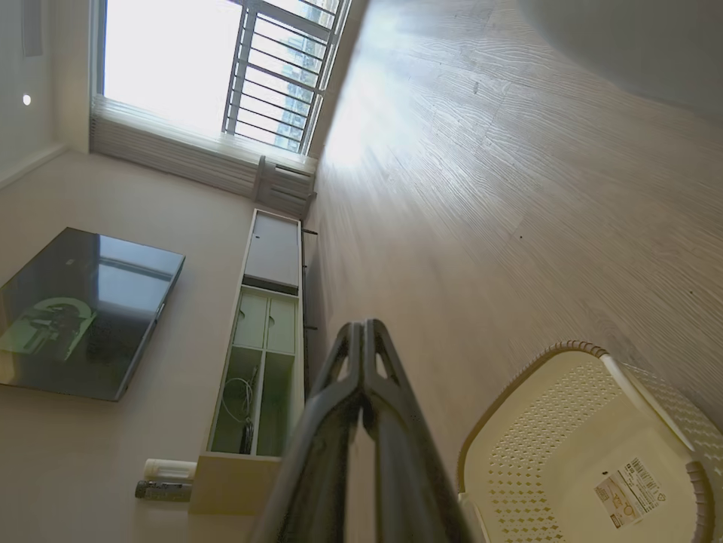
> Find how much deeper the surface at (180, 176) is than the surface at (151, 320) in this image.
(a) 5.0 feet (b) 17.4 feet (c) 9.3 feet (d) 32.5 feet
a
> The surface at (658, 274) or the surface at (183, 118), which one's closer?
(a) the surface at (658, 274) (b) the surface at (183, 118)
a
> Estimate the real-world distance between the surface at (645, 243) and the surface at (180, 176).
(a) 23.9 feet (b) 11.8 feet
b
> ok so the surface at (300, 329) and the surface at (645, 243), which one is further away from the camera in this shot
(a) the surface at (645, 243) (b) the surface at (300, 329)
b
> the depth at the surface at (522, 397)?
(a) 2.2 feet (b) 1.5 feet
b
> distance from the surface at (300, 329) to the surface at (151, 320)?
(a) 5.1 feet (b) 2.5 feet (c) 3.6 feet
b
